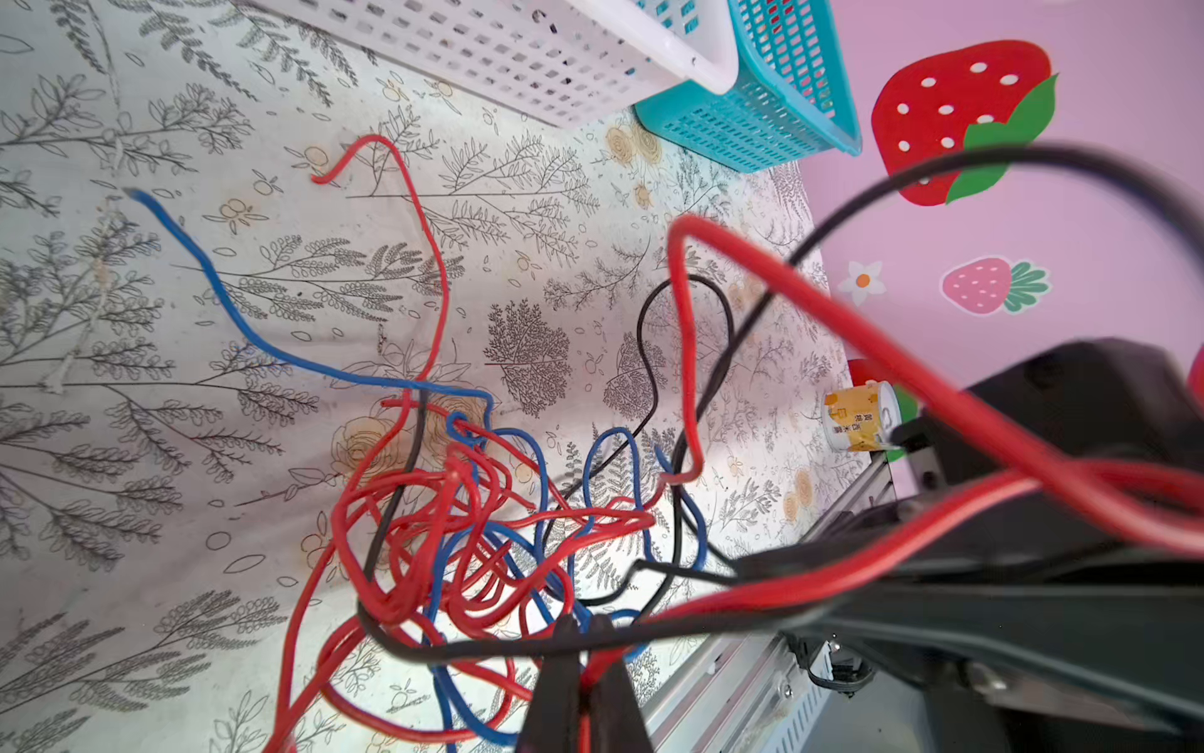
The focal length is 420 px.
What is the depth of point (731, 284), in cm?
41.5
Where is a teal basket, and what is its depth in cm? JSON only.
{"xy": [792, 111], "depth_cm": 30.1}
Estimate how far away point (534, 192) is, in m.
0.264
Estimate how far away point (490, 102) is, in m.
0.254
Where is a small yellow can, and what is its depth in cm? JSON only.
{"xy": [859, 409], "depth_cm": 48.1}
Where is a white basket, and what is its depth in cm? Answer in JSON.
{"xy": [562, 58], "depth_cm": 20.6}
